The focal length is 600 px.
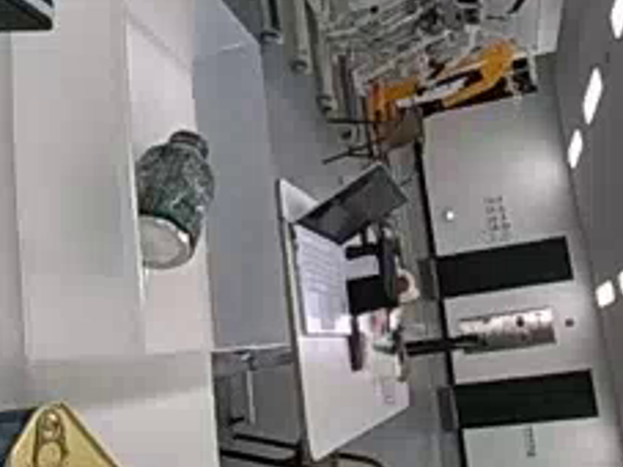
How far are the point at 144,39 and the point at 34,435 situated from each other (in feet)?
1.348

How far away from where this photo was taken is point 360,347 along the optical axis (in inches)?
64.78

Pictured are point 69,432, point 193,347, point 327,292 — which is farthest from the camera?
point 327,292

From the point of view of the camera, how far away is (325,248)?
4.881ft

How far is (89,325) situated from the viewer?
36.6 centimetres

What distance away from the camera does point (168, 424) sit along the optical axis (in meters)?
0.522

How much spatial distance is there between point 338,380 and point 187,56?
0.981 metres

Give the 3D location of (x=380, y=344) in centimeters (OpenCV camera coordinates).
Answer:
(22.1, 35.6, 188.9)

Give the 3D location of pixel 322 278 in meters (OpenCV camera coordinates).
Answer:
(0.028, 0.109, 1.429)

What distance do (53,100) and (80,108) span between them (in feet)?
0.079

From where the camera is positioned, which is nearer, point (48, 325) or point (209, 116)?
point (48, 325)

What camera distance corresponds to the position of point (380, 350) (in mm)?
1880

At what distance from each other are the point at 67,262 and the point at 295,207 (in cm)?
97.0

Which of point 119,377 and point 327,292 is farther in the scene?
point 327,292

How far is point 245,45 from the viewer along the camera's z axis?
2.179ft

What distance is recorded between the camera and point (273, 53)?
11.666 ft

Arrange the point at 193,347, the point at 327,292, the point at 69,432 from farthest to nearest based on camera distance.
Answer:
1. the point at 327,292
2. the point at 193,347
3. the point at 69,432

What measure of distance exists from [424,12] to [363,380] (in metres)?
3.297

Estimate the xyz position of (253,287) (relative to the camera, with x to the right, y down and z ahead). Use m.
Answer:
(-0.058, 0.055, 0.617)

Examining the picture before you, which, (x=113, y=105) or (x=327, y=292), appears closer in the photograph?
(x=113, y=105)

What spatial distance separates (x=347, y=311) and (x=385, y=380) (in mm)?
448

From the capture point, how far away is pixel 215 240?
2.091 feet

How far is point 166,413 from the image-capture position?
1.712 feet
